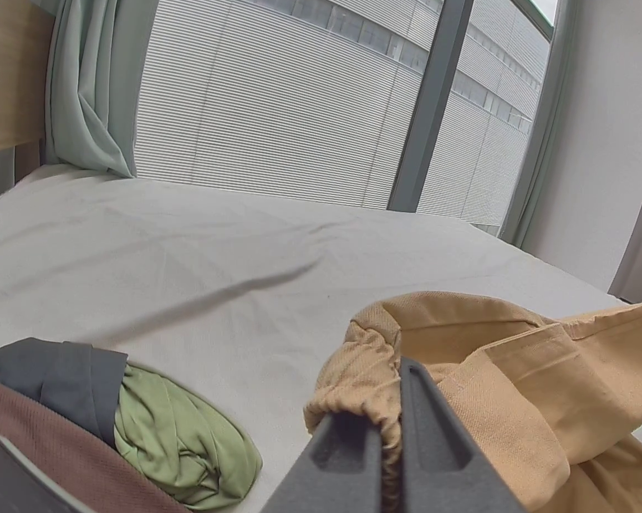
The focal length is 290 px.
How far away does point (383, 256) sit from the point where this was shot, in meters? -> Approximately 0.770 m
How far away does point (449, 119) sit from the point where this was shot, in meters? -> Approximately 1.353 m
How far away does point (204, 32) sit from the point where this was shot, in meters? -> Approximately 0.852 m
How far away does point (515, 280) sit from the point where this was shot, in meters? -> Approximately 0.777 m
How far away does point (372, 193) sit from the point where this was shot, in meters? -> Approximately 1.465 m
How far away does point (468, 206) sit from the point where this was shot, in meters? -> Approximately 1.663 m
